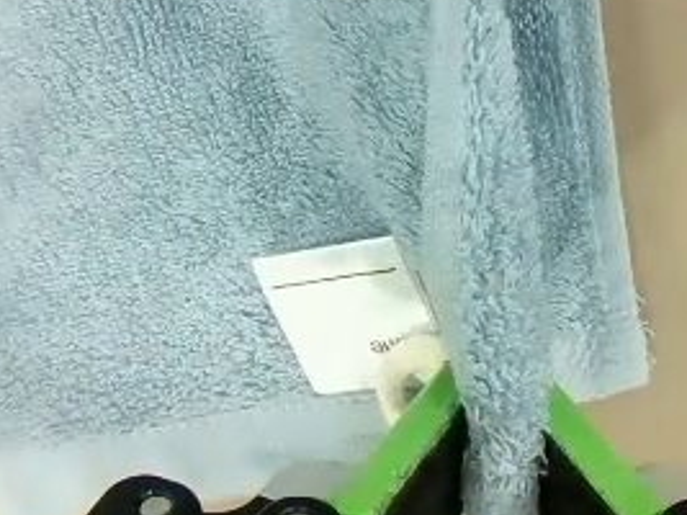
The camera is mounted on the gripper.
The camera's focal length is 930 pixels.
How far back from the lens is pixel column 472, row 428? Roughly is fine.
13 centimeters

How far back from the lens is pixel column 577, row 181? Roughly is fine.
18 centimeters

How far back from the lens is pixel column 320, row 184? Roughly is fine.
17 centimeters

How far back from the lens is pixel column 209, row 426? Roughly is fine.
20 centimeters

How far back from the lens is pixel column 196, row 356? Roughly is fine.
19 centimeters

How far back from the lens is pixel column 490, row 140? Roughly is fine.
13 centimeters

